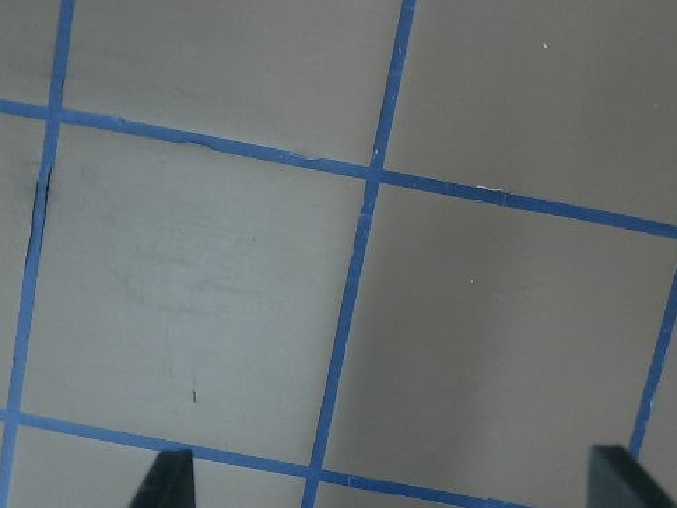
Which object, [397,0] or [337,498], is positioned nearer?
[397,0]

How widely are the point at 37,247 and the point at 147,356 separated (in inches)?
4.63

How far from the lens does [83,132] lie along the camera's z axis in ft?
1.564

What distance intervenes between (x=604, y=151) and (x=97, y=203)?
37.9 centimetres

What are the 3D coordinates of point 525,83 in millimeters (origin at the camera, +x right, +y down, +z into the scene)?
(136, -124, 466)

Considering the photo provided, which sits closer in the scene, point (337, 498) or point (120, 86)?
point (120, 86)

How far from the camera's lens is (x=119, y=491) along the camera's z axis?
52.2cm

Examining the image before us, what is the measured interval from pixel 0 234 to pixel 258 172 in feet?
0.661

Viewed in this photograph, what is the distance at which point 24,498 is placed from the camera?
0.524m

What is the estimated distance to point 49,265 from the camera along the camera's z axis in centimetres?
49.3

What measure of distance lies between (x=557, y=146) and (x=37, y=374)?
0.433 metres

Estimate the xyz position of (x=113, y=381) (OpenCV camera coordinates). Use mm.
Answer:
(-174, 99, 507)

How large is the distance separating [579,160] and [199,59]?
0.948ft

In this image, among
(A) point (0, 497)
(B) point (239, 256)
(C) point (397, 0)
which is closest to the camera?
(C) point (397, 0)

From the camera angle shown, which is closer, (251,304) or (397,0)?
(397,0)

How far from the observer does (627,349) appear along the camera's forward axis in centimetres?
49.7

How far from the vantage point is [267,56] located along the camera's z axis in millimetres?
466

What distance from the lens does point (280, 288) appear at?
49.4 cm

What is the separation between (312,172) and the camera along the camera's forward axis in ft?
1.572

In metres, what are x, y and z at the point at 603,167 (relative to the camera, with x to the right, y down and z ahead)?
(0.196, -0.064, 0.475)

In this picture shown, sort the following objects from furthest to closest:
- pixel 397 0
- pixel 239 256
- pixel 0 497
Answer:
pixel 0 497
pixel 239 256
pixel 397 0

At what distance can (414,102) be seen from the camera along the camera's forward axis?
0.470 m

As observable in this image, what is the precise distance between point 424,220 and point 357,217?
0.050 meters
